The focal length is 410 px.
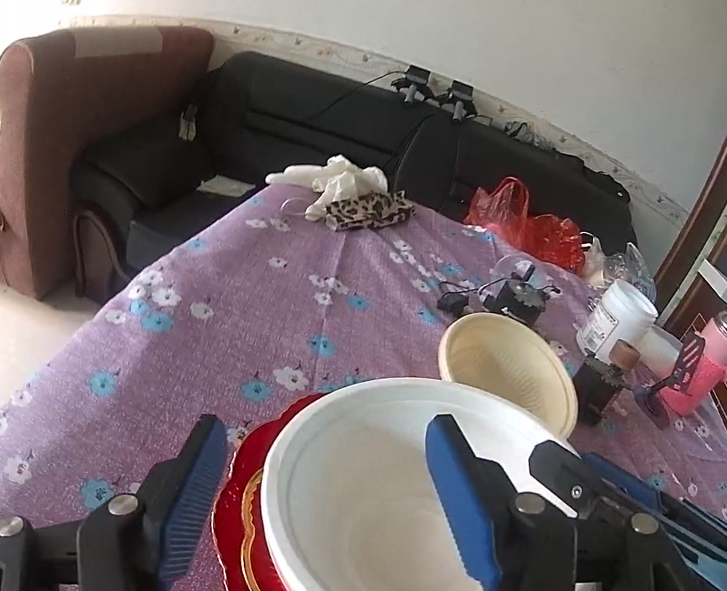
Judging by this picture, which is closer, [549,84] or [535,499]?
[535,499]

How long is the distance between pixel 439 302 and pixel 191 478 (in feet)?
1.367

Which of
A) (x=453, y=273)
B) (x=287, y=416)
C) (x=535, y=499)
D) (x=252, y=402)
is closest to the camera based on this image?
(x=535, y=499)

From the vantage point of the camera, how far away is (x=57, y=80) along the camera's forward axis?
778 mm

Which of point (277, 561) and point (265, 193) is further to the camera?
point (265, 193)

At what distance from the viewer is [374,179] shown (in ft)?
2.161

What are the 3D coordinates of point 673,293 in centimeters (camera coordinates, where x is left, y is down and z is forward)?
(-136.4, -2.6, 142.6)

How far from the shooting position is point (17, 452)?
17.3cm

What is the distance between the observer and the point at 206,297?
1.136 feet

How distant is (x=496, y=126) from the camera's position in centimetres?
155.0

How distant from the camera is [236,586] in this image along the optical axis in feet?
0.456

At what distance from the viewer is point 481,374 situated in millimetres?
391

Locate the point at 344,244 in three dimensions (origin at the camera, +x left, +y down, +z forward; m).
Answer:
(0.024, -0.066, 0.531)

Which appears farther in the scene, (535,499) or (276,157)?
(276,157)

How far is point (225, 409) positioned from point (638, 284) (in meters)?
1.361

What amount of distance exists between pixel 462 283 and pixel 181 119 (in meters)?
1.387

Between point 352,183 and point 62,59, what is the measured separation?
93.6 cm

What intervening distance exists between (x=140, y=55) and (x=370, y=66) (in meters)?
0.899

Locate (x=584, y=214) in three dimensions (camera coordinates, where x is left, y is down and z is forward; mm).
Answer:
(-867, -322, 1422)

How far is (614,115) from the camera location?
4.692ft

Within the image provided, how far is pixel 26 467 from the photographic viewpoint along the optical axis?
0.554 feet

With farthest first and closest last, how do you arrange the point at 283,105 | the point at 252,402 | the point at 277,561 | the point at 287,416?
the point at 283,105 > the point at 252,402 > the point at 287,416 > the point at 277,561

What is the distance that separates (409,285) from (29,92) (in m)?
1.085
